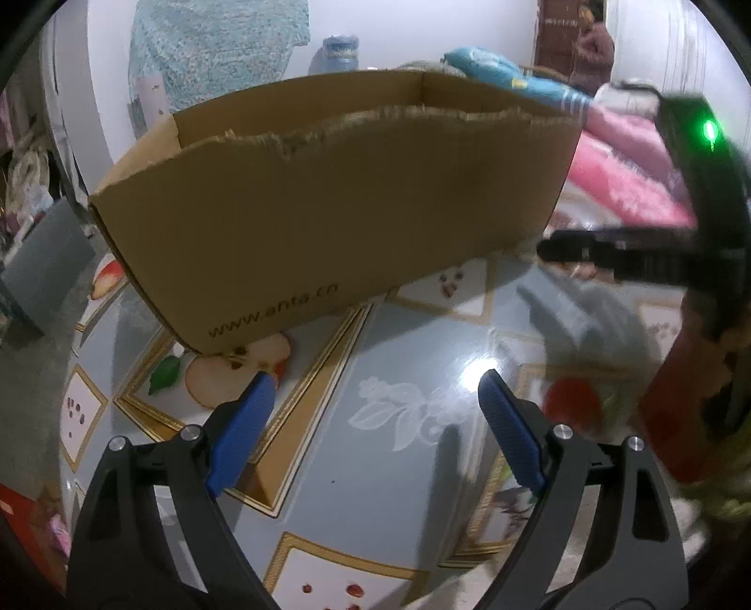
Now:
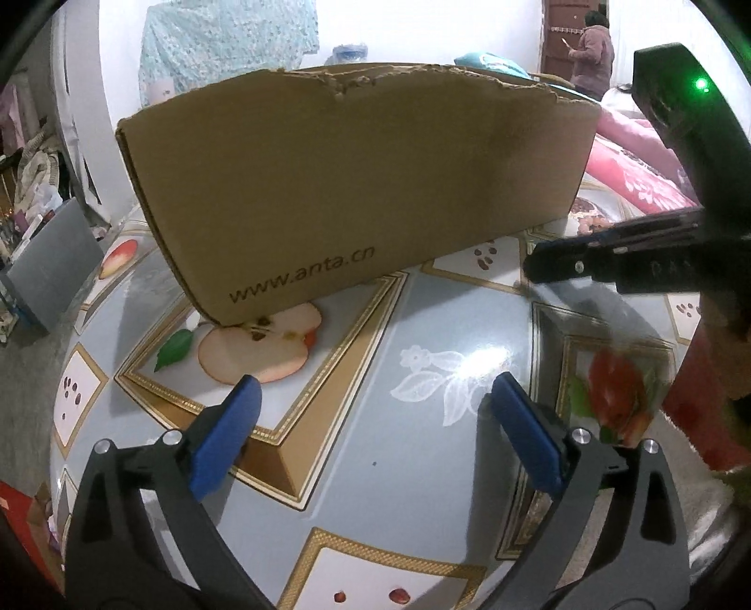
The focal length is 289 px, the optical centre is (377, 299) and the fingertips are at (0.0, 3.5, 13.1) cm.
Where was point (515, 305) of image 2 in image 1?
[475, 334]
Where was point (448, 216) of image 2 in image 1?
[411, 248]
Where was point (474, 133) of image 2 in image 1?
[437, 168]
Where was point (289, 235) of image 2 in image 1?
[255, 280]
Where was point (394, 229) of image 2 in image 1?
[355, 266]
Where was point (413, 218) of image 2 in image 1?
[375, 254]
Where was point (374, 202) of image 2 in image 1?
[333, 245]
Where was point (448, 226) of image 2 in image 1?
[411, 257]
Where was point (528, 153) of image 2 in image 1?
[498, 178]
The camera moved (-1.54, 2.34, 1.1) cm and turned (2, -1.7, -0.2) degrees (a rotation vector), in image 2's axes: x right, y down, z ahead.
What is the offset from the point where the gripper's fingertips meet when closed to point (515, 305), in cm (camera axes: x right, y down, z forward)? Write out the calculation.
Match in image 1: (475, 334)
Lens distortion: small
Corrected for the turn = (475, 334) rotated by (-2, 1.7, 0.2) degrees = (485, 345)
Shift in y = 345 - 305 = 40 px
Pixels from centre = 345 - 299 = 46 px
Depth = (focal length * move down - pixels from centre * move ahead) / shift = (289 * 2.34 - 46 * 1.1) / 40 = (676.26 - 50.6) / 40 = 625.66 / 40 = 15.6 cm
Right of the camera ≈ 8.1 cm
Down from the camera ≈ 0.4 cm
Offset = (right, down, depth) - fingertips = (8.1, 0.4, 15.6) - (0.0, 3.5, 13.1) = (8.1, -3.1, 2.5) cm
Between the fingers? no
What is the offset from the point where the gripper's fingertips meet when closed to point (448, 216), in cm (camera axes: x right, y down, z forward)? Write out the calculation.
Match in image 1: (411, 248)
Lens distortion: too large to triangulate
Depth ≈ 15.4 cm
Right of the camera ≈ 4.0 cm
Down from the camera ≈ -4.6 cm
Offset = (right, down, depth) - fingertips = (4.0, -4.6, 15.4) - (0.0, 3.5, 13.1) = (4.0, -8.1, 2.3) cm
Between the fingers? no
